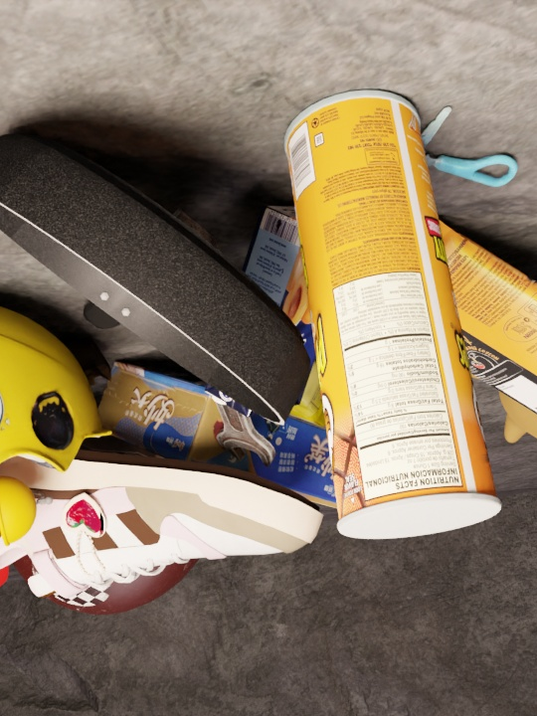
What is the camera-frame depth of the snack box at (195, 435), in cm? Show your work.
Edges: (107, 382), (329, 450)
True span across the line of sight ≈ 21.7 cm
Span in the image = √((329 - 107)² + (450 - 382)²) = 232 px
Focal length ≈ 910 px
Distance = focal length × true span / span in the image = 910 × 21.7 / 232 = 85.1 cm
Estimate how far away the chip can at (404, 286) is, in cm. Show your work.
Edges: (334, 94), (427, 534)
True span across the line of sight ≈ 22.6 cm
Span in the image = √((427 - 334)² + (534 - 94)²) = 450 px
Distance = focal length × true span / span in the image = 910 × 22.6 / 450 = 45.7 cm
